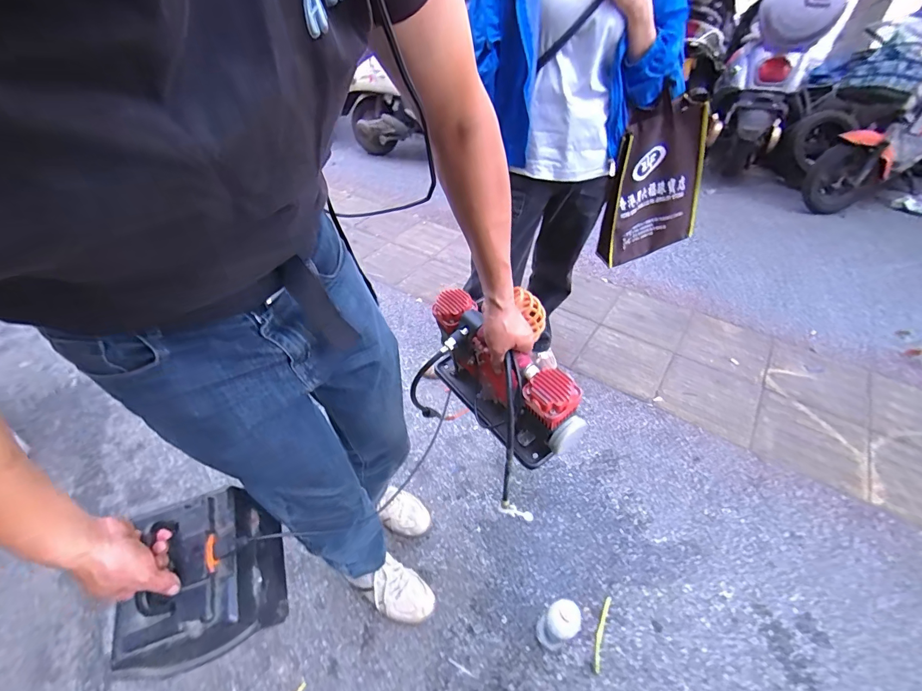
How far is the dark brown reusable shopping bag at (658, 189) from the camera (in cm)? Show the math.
Edge pixels: (667, 89), (633, 260)
Physical span ≈ 43.4 cm
Span in pixels = √((667 − 633)² + (260 − 89)²) = 174 px
Focal length ≈ 390 px
Depth = focal length × physical span ÷ span in pixels = 390 × 43.4 ÷ 174 = 97.3 cm
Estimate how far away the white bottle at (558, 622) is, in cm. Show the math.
Edge pixels: (538, 640), (578, 607)
Physical span ≈ 10.9 cm
Span in pixels = √((578 − 538)² + (640 − 607)²) = 52 px
Depth = focal length × physical span ÷ span in pixels = 390 × 10.9 ÷ 52 = 81.8 cm
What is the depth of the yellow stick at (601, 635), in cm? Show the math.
Edge pixels: (607, 596), (594, 673)
Physical span ≈ 17.5 cm
Span in pixels = √((607 − 594)² + (673 − 596)²) = 78 px
Depth = focal length × physical span ÷ span in pixels = 390 × 17.5 ÷ 78 = 87.5 cm
